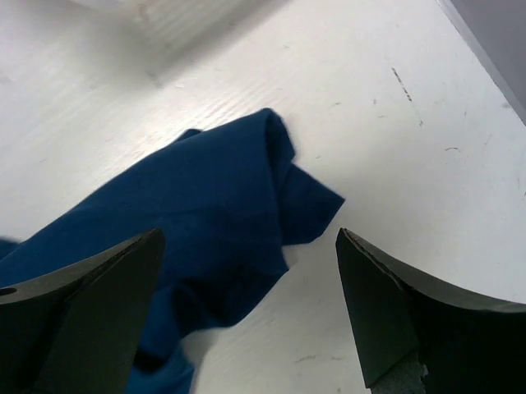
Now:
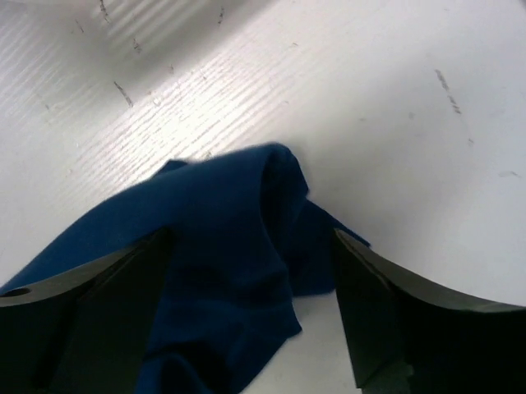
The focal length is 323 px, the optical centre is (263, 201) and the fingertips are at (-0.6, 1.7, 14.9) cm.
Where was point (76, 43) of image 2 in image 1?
[121, 41]
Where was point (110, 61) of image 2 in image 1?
[145, 54]
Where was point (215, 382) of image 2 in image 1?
[215, 310]
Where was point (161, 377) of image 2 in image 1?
[172, 299]
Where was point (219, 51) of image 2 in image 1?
[228, 49]
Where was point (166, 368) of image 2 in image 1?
[176, 294]
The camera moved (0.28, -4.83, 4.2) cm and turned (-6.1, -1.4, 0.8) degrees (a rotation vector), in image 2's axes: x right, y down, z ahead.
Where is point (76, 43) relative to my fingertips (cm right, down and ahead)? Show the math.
Same point in image 1: (121, 41)
Lens distortion: small
Without the rotation = (121, 41) rotated by (6.1, 1.4, -0.8) degrees = (119, 0)
Disparity in x = 119 - 76 = 43 px
Pixels from centre = 119 - 263 = -144 px
Depth = (focal length * move right - pixels from centre * move ahead) / disparity = (323 * 0.28 - (-144) * 4.2) / 43 = (90.44 - (-604.8)) / 43 = 695.24 / 43 = 16.2 cm
Right of the camera ≈ -9.5 cm
Down from the camera ≈ -8.1 cm
Offset = (right, down, depth) - fingertips = (-9.5, -8.1, 16.2) - (-0.6, 1.7, 14.9) = (-8.9, -9.8, 1.3) cm
Between the fingers? no
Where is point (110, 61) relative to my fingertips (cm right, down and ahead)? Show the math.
Same point in image 1: (145, 54)
Lens distortion: small
Without the rotation = (145, 54) rotated by (6.1, 1.4, -0.8) degrees = (145, 14)
Disparity in y = 14 - 61 = -47 px
Pixels from centre = 14 - 201 = -187 px
Depth = (focal length * move down - pixels from centre * move ahead) / disparity = (323 * (-4.83) - (-187) * 4.2) / (-47) = (-1560.09 - (-785.4)) / (-47) = -774.69 / (-47) = 16.5 cm
Right of the camera ≈ -7.9 cm
Down from the camera ≈ -7.3 cm
Offset = (right, down, depth) - fingertips = (-7.9, -7.3, 16.5) - (-0.6, 1.7, 14.9) = (-7.3, -9.0, 1.6) cm
Between the fingers? no
